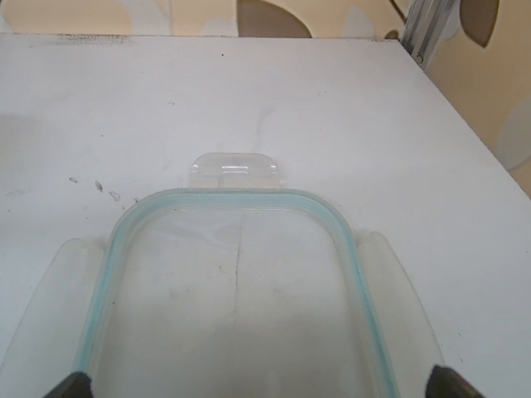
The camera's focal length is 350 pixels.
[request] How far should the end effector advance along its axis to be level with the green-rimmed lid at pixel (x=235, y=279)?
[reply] 0.104 meters.
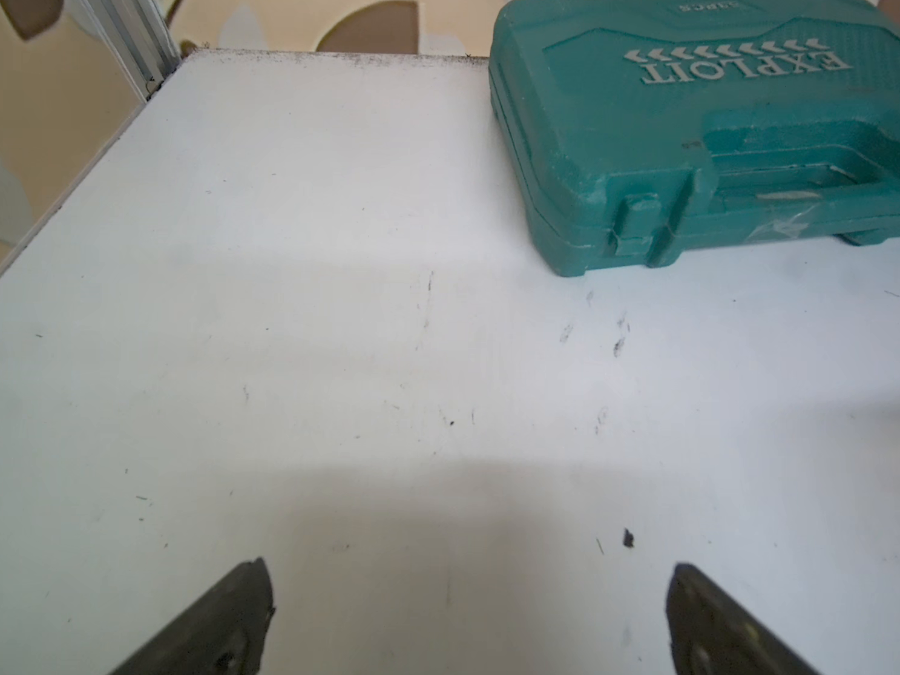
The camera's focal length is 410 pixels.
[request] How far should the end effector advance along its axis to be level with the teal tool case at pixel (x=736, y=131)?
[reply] 0.157 meters.
